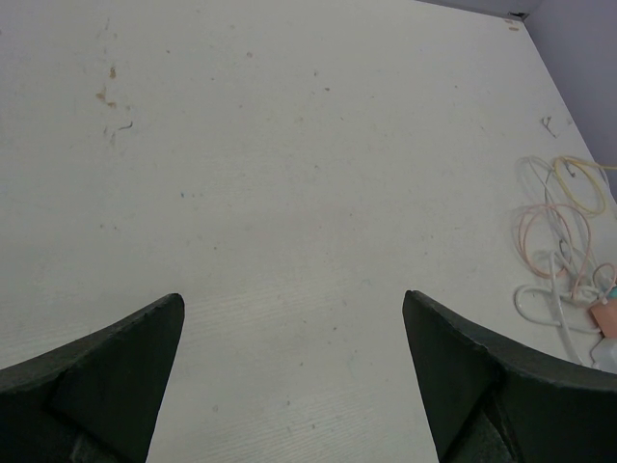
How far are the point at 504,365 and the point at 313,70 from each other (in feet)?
1.624

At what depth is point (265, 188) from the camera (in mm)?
411

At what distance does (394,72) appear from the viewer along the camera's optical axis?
0.567m

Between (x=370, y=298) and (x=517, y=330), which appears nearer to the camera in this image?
(x=370, y=298)

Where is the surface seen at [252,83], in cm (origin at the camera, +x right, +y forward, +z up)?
(-7.6, 45.7, 18.4)

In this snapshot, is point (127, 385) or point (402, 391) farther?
point (402, 391)

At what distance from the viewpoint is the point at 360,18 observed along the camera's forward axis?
1.911 ft

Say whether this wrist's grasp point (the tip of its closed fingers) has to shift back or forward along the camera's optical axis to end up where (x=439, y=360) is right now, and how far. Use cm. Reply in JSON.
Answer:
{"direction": "back", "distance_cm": 4.0}

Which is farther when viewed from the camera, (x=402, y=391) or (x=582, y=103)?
(x=582, y=103)

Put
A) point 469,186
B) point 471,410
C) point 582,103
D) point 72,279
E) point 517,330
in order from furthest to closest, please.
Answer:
point 582,103, point 469,186, point 517,330, point 72,279, point 471,410

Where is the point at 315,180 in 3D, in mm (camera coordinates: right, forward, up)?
(1, 440, 63)

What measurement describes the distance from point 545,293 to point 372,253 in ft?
0.902

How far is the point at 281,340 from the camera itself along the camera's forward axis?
1.178 feet

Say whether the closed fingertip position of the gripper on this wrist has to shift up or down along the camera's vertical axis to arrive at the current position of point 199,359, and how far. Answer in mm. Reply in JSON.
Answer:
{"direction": "down", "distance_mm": 84}

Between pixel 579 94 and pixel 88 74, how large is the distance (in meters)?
0.867

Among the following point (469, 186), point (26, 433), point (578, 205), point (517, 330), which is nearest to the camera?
point (26, 433)

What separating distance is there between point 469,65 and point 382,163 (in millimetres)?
320

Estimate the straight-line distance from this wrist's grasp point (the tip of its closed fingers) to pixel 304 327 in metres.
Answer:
0.234

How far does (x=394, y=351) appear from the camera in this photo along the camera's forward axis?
0.399m

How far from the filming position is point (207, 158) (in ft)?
1.306

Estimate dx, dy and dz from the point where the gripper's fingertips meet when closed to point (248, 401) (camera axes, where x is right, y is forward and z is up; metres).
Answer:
(-0.050, 0.181, -0.123)

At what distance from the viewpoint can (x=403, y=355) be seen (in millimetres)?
402

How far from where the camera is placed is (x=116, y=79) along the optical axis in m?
0.392

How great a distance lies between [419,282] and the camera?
17.50 inches

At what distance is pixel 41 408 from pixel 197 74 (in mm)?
430

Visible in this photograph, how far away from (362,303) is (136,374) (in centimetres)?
31.6

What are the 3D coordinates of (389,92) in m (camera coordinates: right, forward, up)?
(0.110, 0.546, 0.208)
